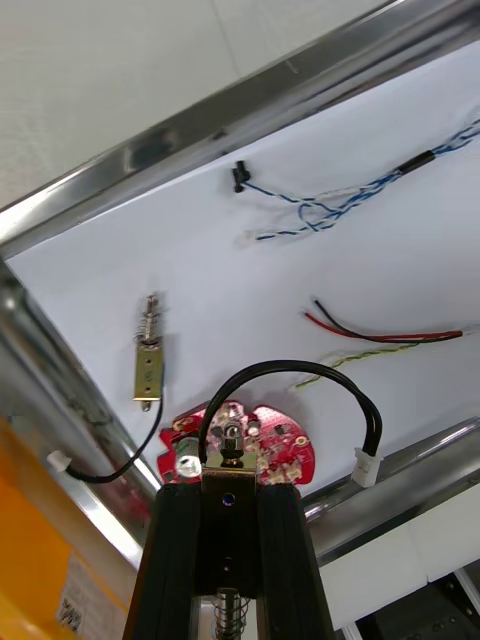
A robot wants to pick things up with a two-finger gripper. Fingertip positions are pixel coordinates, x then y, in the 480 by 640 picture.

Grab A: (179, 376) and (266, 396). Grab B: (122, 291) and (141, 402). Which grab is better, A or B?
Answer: B

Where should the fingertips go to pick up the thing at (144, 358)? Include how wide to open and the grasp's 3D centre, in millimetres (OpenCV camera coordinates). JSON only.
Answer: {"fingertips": [[114, 343], [185, 347]], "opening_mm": 36, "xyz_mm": [-41, 18, 201]}

